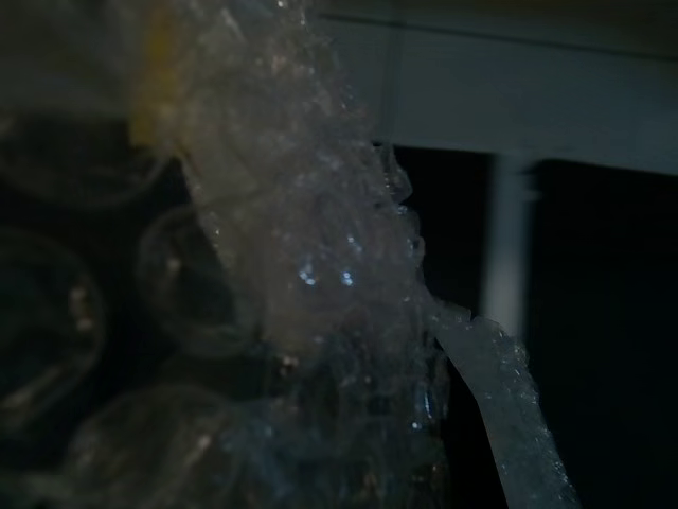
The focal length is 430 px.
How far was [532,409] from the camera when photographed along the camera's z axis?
8.1cm

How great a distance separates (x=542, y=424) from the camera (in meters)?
0.08
